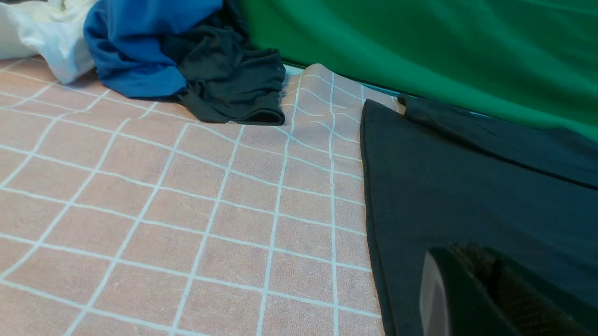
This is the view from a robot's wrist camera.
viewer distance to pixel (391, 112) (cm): 56
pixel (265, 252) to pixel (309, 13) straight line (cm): 41
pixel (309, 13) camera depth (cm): 60
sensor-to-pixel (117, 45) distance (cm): 41
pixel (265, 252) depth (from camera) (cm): 30
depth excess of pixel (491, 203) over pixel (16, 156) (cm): 12
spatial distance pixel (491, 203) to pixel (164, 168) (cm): 32
